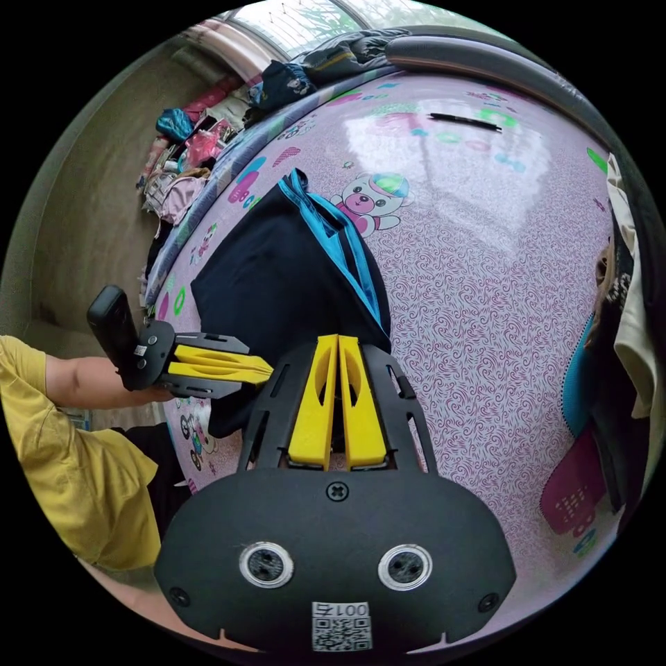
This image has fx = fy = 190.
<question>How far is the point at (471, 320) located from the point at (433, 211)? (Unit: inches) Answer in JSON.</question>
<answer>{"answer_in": 7.7}</answer>
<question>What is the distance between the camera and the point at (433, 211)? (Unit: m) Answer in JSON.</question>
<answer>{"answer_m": 0.259}</answer>
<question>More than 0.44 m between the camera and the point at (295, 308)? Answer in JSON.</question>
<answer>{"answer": false}</answer>
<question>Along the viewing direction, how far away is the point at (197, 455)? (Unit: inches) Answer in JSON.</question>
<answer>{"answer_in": 18.1}</answer>
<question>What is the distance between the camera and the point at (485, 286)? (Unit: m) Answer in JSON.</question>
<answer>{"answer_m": 0.209}</answer>
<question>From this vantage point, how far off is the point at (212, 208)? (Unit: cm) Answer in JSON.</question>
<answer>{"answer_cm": 80.0}</answer>
